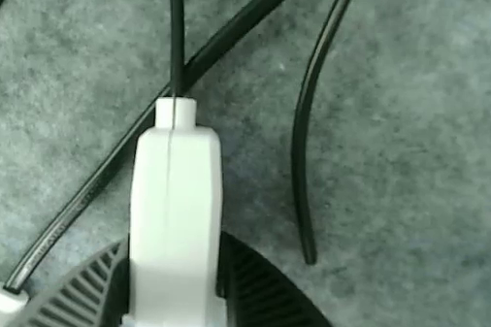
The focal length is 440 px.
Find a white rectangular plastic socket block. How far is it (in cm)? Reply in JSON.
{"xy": [174, 211], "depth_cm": 10.2}
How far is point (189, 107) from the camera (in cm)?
10.5
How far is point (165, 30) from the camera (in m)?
0.118
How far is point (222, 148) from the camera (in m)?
0.123
